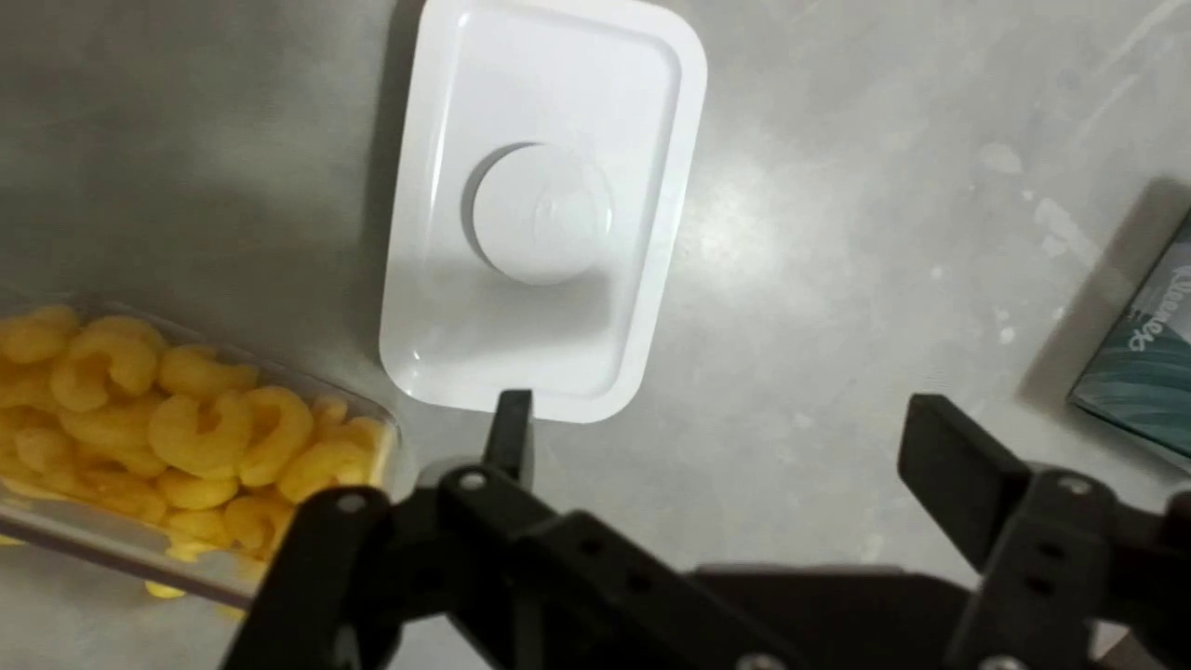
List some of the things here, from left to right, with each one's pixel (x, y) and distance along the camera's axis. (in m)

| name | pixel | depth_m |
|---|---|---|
| yellow puffed snack | [40, 335] | 0.238 |
| yellow puffed snack | [45, 450] | 0.241 |
| yellow puffed snack | [79, 381] | 0.237 |
| yellow puffed snack | [123, 425] | 0.242 |
| yellow puffed snack | [127, 494] | 0.249 |
| yellow puffed snack | [131, 327] | 0.256 |
| yellow puffed snack | [141, 462] | 0.247 |
| yellow puffed snack | [182, 490] | 0.252 |
| yellow puffed snack | [193, 370] | 0.252 |
| yellow puffed snack | [198, 440] | 0.240 |
| yellow puffed snack | [208, 526] | 0.260 |
| yellow puffed snack | [259, 524] | 0.264 |
| yellow puffed snack | [283, 422] | 0.258 |
| yellow puffed snack | [328, 463] | 0.254 |
| white plastic lid | [547, 145] | 0.248 |
| teal tissue box | [1138, 381] | 0.326 |

